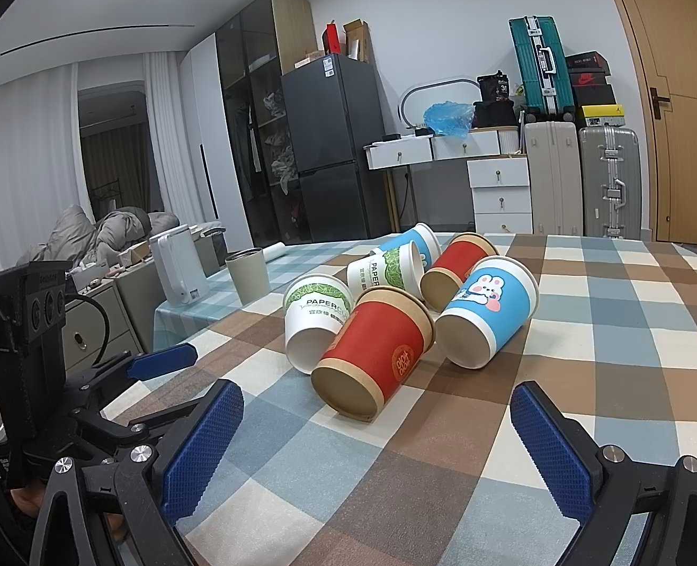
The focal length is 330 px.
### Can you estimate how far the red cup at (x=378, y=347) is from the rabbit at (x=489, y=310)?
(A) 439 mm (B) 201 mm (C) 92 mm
C

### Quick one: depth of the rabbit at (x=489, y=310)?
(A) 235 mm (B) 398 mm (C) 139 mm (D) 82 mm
A

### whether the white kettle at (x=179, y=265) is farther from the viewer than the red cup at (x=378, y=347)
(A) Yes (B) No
A

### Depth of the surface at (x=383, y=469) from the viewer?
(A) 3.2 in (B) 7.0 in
B

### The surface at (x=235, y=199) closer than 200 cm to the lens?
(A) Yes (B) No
B

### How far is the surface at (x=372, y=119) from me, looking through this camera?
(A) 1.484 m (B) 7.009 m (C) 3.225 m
C

